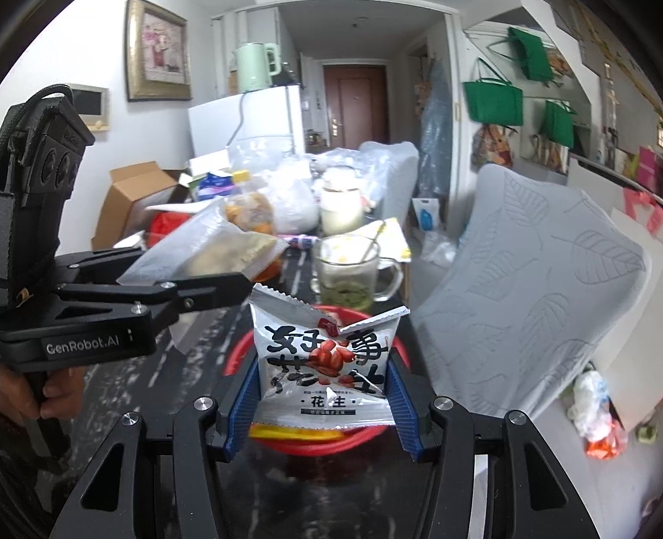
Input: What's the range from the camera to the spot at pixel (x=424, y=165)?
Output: The depth is 1.958 m.
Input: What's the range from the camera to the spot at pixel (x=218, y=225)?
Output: The depth is 0.154 m.
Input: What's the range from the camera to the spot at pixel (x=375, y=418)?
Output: The depth is 0.102 m.
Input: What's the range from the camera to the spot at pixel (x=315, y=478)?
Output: The depth is 0.184 m.
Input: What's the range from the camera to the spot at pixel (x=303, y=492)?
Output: The depth is 0.172 m.
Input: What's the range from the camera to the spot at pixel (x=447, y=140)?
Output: The depth is 1.720 m.
